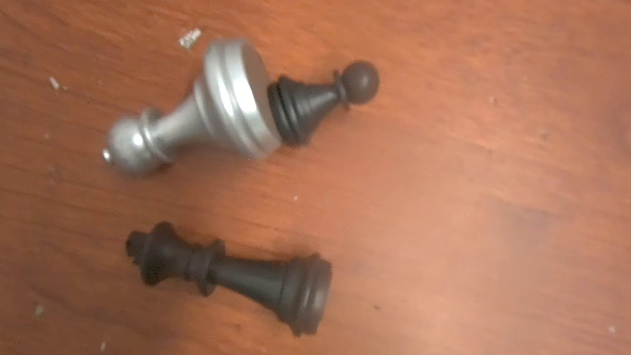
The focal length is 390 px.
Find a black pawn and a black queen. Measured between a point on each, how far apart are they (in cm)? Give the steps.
Black pawn: at (317, 97), depth ≈ 8.9 cm
Black queen: at (233, 277), depth ≈ 8.9 cm
Gap across the image ≈ 4.3 cm
Depth gap = 8.9 - 8.9 = 0.0 cm
Distance = √(gap across the image² + depth gap²) = √(4.3² + 0.0²) = 4.3 cm
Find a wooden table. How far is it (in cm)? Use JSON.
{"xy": [551, 159], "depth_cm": 10.0}
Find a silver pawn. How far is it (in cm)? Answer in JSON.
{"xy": [203, 111], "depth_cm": 8.3}
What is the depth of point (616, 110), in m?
0.100
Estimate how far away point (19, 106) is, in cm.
10.1
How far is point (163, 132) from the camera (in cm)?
8.9
